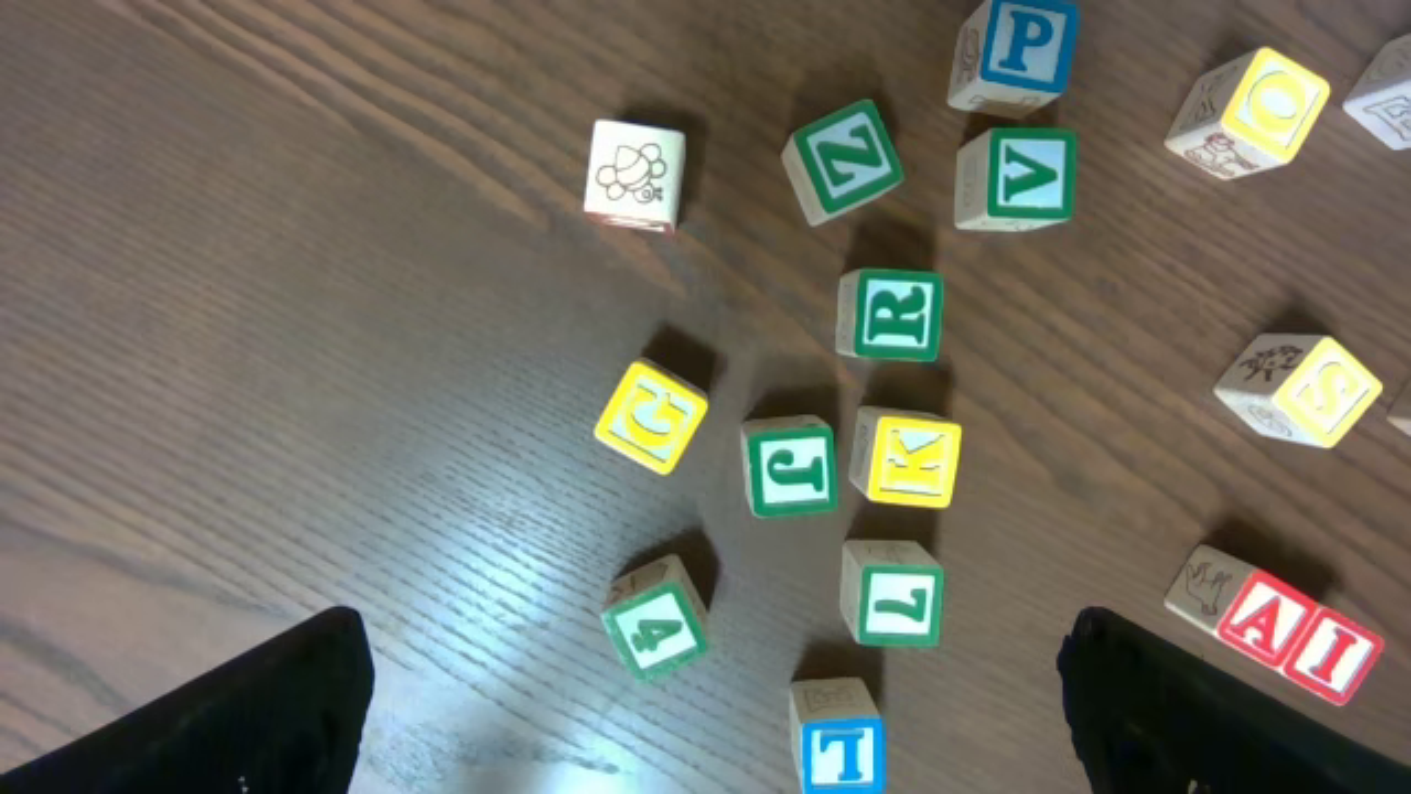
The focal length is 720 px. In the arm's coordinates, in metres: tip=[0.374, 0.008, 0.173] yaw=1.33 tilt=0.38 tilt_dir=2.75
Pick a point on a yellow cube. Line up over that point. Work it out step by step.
Yellow cube: pixel (653, 411)
Spot straight below the gripper: (682, 460)
Error right in the picture ≈ -0.010 m
Error up in the picture ≈ 0.017 m
Picture right, in the arm's axes = (cos(yaw), sin(yaw)) = (cos(1.33), sin(1.33)) = (0.238, 0.971)
Picture up, in the arm's axes = (-sin(yaw), cos(yaw)) = (-0.971, 0.238)
Move = error right × picture right + error up × picture up = -0.010 × (0.238, 0.971) + 0.017 × (-0.971, 0.238) = (-0.019, -0.006) m
Goal = tip + move = (0.374, 0.008) + (-0.019, -0.006) = (0.355, 0.002) m
Length of the move = √((-0.019)² + (-0.006)²) = 0.01992 m
Lined up already (within 0.02 m)? 0.01992 < 0.02, so yes
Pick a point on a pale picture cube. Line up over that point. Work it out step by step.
Pale picture cube: pixel (1295, 387)
Spot straight below the gripper: (682, 460)
Error right in the picture ≈ 0.216 m
Error up in the picture ≈ 0.026 m
Picture right, in the arm's axes = (cos(yaw), sin(yaw)) = (cos(1.33), sin(1.33)) = (0.238, 0.971)
Picture up, in the arm's axes = (-sin(yaw), cos(yaw)) = (-0.971, 0.238)
Move = error right × picture right + error up × picture up = 0.216 × (0.238, 0.971) + 0.026 × (-0.971, 0.238) = (0.026, 0.216) m
Goal = tip + move = (0.374, 0.008) + (0.026, 0.216) = (0.400, 0.224) m
Length of the move = √(0.026² + 0.216²) = 0.218 m
Lined up already (within 0.02 m)? 0.218 ≥ 0.02, so no
